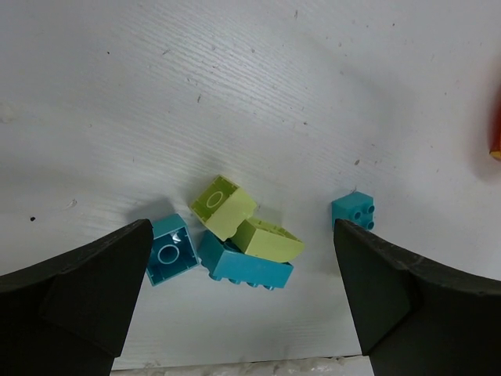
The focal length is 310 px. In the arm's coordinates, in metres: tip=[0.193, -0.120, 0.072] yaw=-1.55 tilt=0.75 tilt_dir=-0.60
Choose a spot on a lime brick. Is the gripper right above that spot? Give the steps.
Lime brick: at (225, 205)
Where the gripper would land: (196, 191)
Gap right in the image ~ 0.008 m
Gap up in the image ~ -0.002 m
Image right, in the arm's axes = (cos(yaw), sin(yaw)) = (cos(-1.55), sin(-1.55)) = (0.021, -1.000)
Image up, in the arm's axes = (-sin(yaw), cos(yaw)) = (1.000, 0.021)
Move = gap right * image right + gap up * image up = 0.008 * (0.021, -1.000) + (-0.002) * (1.000, 0.021) = (-0.002, -0.008) m
Goal = tip + move = (0.193, -0.120) + (-0.002, -0.008) = (0.191, -0.128) m
Distance to move = sqrt((-0.002)**2 + (-0.008)**2) = 0.008 m
Lined up (within 0.02 m)? 0.008 < 0.02, so yes
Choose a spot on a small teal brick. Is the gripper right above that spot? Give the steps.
Small teal brick: at (355, 207)
Where the gripper would land: (196, 191)
Gap right in the image ~ 0.132 m
Gap up in the image ~ -0.030 m
Image right, in the arm's axes = (cos(yaw), sin(yaw)) = (cos(-1.55), sin(-1.55)) = (0.021, -1.000)
Image up, in the arm's axes = (-sin(yaw), cos(yaw)) = (1.000, 0.021)
Move = gap right * image right + gap up * image up = 0.132 * (0.021, -1.000) + (-0.030) * (1.000, 0.021) = (-0.027, -0.133) m
Goal = tip + move = (0.193, -0.120) + (-0.027, -0.133) = (0.166, -0.253) m
Distance to move = sqrt((-0.027)**2 + (-0.133)**2) = 0.136 m
Lined up (within 0.02 m)? 0.136 >= 0.02, so no
